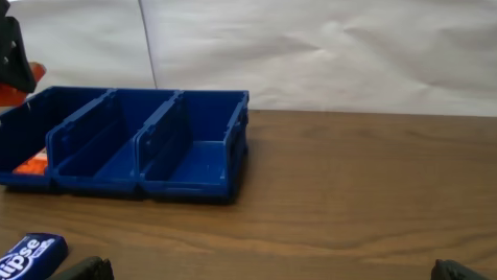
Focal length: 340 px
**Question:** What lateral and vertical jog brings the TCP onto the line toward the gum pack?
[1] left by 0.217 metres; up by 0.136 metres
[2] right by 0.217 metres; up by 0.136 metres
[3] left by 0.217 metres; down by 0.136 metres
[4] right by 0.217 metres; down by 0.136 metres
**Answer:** 3

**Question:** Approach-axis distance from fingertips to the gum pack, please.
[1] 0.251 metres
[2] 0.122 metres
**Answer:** 2

